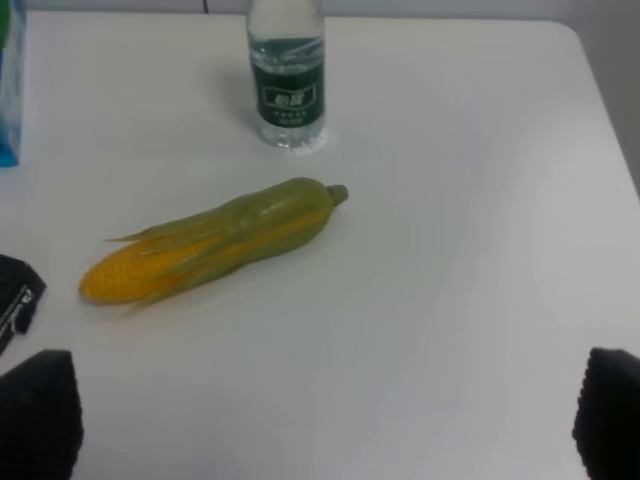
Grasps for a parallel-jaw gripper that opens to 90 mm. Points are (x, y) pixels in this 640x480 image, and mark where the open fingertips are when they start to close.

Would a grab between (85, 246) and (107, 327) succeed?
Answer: No

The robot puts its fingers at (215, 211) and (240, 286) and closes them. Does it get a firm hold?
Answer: Yes

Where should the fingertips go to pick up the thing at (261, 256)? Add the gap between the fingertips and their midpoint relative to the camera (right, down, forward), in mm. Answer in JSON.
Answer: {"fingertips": [[161, 220], [206, 307]], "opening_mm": 88, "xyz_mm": [-100, 15, 440]}

